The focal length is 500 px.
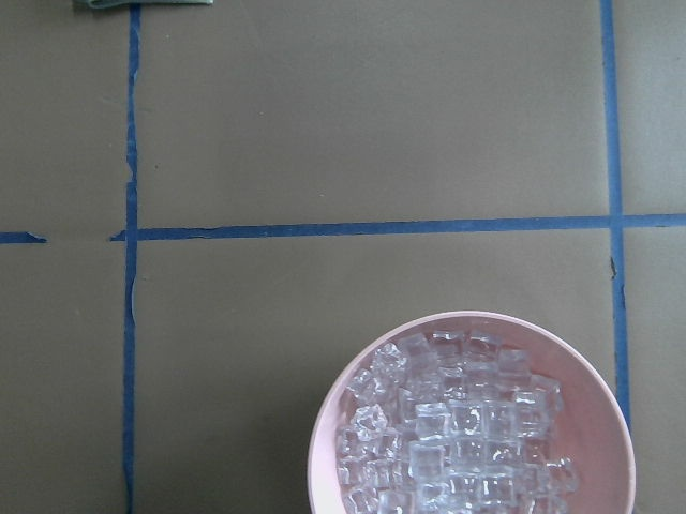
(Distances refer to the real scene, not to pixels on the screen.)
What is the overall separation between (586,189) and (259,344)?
29.9 cm

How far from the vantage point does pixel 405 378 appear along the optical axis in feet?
1.162

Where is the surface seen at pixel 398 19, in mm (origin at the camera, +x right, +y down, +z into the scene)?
(46, -201, 421)

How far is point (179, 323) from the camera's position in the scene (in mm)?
418

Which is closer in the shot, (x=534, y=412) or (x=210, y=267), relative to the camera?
(x=534, y=412)

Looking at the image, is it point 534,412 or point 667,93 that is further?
point 667,93

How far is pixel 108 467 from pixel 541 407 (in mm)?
350

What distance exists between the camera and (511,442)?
0.350m

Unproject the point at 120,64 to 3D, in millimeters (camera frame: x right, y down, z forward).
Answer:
(-195, -166, 431)

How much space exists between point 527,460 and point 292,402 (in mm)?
185

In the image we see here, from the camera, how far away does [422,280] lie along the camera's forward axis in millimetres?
410

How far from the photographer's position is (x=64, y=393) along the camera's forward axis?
1.375ft

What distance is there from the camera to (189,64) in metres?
0.428

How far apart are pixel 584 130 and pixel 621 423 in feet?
0.769

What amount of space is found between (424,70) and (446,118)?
45mm

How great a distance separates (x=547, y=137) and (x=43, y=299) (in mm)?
447

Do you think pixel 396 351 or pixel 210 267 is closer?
pixel 396 351

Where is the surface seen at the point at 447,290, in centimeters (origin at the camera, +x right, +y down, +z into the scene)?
(8.5, 2.9, 40.9)

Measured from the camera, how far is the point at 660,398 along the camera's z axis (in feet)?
1.302

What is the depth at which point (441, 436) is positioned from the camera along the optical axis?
352mm

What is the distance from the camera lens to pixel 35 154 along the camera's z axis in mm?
430
